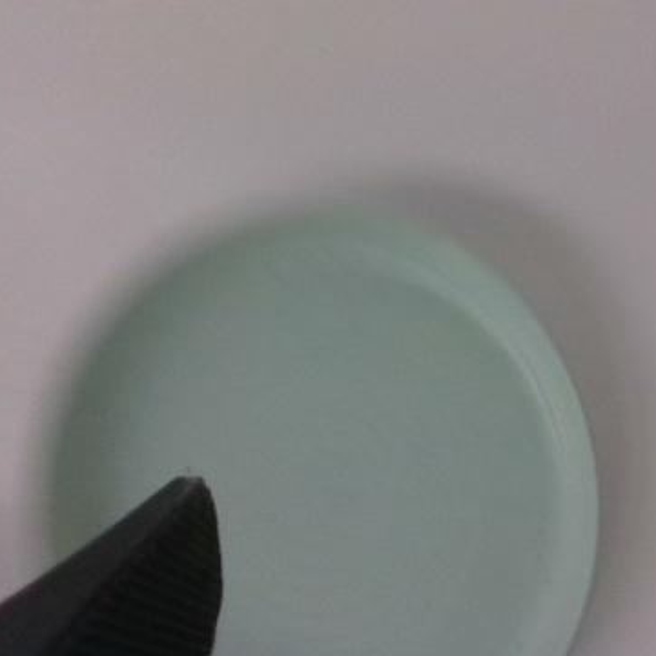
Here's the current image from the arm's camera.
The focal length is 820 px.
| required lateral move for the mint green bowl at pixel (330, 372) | left |
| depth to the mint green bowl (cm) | 27.4 |
